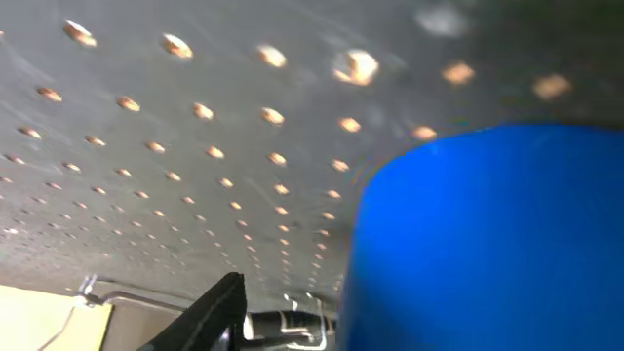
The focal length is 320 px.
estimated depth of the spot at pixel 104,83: 0.07 meters
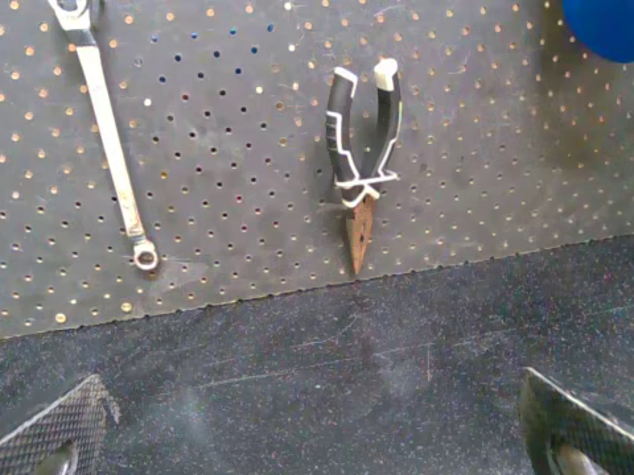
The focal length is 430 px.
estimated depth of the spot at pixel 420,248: 0.38 meters
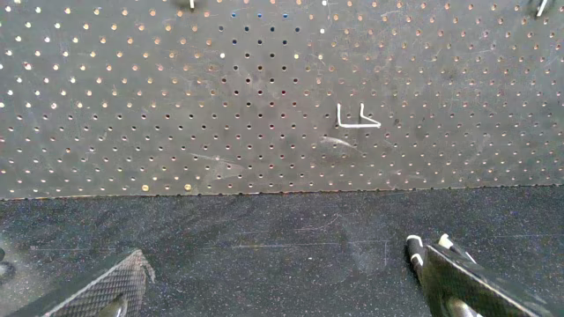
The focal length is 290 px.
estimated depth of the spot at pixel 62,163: 0.33 meters
